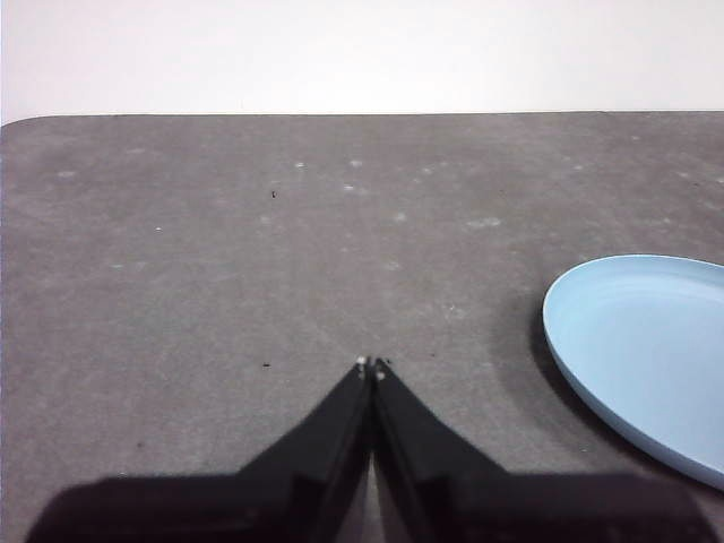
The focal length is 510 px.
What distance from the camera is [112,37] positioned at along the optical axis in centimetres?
65.0

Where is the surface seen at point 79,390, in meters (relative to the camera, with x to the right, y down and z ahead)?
(-0.157, 0.064, 0.279)

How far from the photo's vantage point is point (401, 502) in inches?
3.36

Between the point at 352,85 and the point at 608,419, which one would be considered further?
the point at 352,85

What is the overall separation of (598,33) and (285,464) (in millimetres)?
832

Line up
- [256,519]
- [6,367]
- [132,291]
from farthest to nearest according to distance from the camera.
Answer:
1. [132,291]
2. [6,367]
3. [256,519]

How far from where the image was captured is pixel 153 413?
0.268 m

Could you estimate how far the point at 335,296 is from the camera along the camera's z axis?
14.24 inches

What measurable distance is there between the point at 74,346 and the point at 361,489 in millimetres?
263

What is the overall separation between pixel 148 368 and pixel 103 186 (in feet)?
0.934

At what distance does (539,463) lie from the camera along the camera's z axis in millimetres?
251

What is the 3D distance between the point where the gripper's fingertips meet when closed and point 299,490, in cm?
7.5

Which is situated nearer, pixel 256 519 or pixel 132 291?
pixel 256 519

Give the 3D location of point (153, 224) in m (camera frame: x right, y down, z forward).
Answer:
(-0.186, -0.041, 0.441)

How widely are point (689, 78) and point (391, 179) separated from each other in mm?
573

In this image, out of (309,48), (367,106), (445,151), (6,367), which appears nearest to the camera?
(6,367)

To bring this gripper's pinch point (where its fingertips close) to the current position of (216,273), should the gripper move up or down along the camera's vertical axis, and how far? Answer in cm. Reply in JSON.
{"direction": "up", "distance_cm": 2.6}

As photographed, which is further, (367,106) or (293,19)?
(367,106)

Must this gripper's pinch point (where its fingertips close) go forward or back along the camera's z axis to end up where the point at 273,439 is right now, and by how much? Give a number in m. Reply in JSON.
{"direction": "forward", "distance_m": 0.124}

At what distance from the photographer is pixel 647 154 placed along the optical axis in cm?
64.6

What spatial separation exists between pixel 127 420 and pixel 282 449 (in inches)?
8.41

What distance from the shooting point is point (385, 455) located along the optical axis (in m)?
0.098

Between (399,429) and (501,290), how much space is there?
0.984 ft

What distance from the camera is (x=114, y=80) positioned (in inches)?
26.67

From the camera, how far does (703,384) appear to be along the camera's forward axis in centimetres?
29.6

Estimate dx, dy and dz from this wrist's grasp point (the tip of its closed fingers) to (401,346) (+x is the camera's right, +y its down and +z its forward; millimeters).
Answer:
(19, 19, 187)

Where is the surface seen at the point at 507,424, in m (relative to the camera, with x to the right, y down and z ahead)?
(0.072, 0.080, 0.271)
